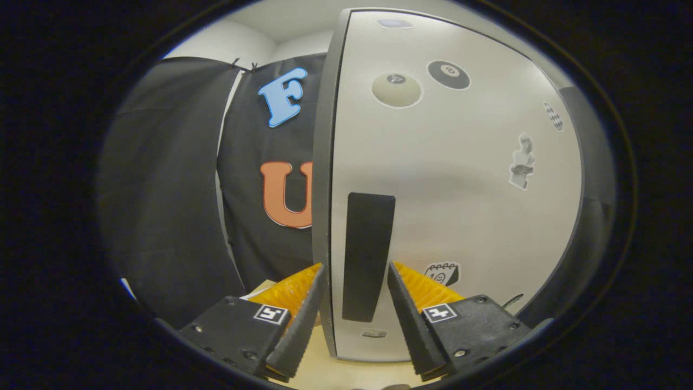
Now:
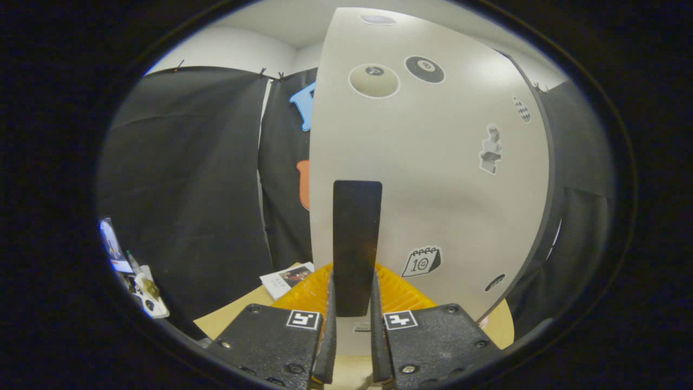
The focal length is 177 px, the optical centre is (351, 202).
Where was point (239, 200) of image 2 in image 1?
[198, 207]
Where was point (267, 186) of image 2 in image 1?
[227, 191]
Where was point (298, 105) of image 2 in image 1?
[267, 98]
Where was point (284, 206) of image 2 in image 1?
[246, 213]
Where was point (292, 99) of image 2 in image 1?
[261, 92]
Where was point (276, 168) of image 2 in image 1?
[237, 170]
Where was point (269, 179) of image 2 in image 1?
[230, 183]
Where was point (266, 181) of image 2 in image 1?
[226, 185]
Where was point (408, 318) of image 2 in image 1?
on the gripper
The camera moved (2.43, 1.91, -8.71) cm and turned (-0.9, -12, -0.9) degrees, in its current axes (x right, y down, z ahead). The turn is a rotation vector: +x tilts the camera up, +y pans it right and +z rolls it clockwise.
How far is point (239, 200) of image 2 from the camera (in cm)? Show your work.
In image 1: (198, 207)
Lens distortion: too large to triangulate
Depth by eye ~ 95.2 cm
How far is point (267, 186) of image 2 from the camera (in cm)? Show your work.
In image 1: (227, 191)
Lens distortion: too large to triangulate
Depth by eye ~ 104.4 cm
